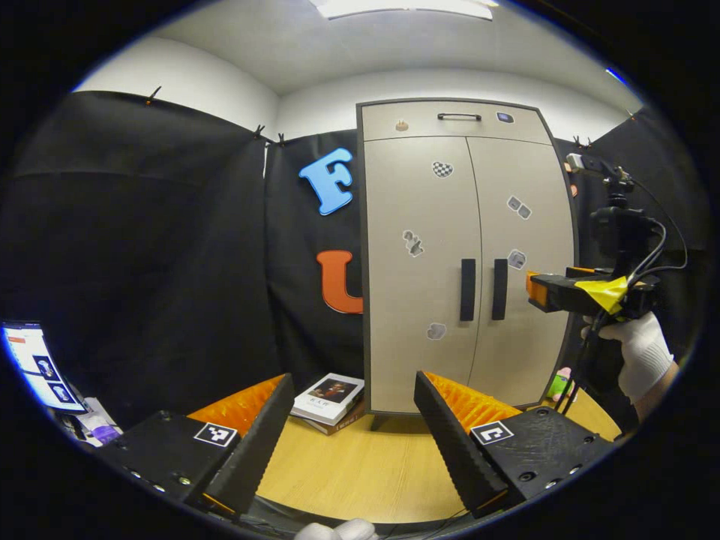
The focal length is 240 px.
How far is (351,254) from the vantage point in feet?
3.362

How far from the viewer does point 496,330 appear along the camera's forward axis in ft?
1.524

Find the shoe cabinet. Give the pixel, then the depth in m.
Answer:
(466, 255), 0.470 m

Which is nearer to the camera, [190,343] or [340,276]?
[190,343]

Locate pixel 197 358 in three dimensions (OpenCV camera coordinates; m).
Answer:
(-0.575, 0.355, 0.653)

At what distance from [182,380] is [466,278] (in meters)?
0.930

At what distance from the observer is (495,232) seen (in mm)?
453

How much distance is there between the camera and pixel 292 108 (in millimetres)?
1222

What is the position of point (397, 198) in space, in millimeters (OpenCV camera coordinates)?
(81, -177, 496)

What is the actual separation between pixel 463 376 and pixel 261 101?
1.947 m

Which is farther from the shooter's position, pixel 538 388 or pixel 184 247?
pixel 184 247

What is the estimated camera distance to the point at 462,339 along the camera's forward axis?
485 millimetres

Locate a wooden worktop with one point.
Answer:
(361, 469)

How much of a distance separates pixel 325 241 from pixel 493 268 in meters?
0.744

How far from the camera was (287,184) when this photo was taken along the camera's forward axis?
1.039 meters

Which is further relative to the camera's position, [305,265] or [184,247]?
[305,265]

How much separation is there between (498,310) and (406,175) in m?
0.393

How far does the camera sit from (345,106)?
115.4 cm

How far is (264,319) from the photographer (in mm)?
976

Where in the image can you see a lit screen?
[39,367]
